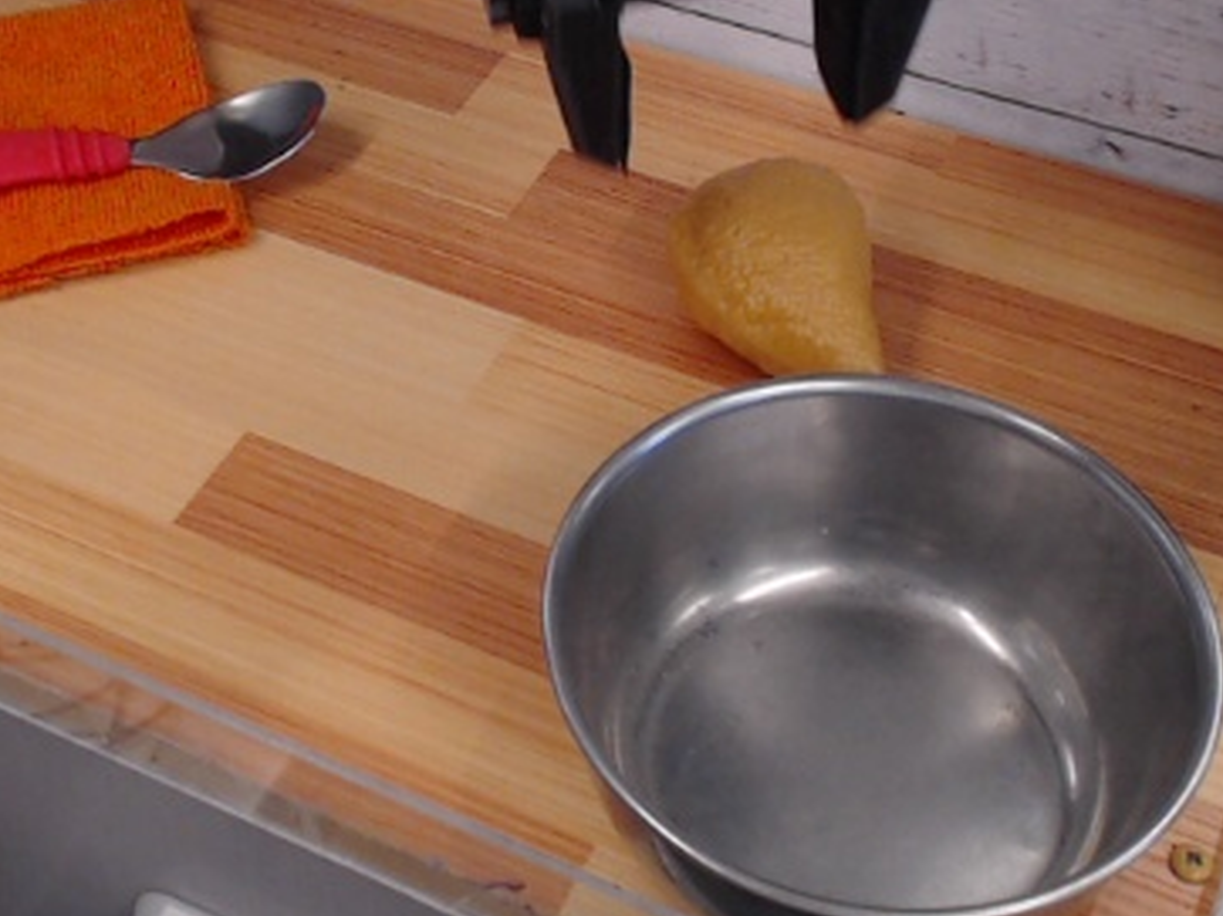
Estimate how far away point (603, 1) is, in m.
0.399
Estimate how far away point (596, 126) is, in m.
0.424
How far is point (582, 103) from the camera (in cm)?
41.8
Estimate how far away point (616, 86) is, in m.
0.416
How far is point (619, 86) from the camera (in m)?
0.416
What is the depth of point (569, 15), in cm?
40.0
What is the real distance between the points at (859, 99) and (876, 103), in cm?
0.4
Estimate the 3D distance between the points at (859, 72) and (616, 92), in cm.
5.4
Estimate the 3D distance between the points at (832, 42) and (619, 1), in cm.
6.8
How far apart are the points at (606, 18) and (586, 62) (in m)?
0.011
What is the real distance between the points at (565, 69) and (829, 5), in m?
0.070
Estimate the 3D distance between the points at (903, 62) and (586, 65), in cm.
7.0
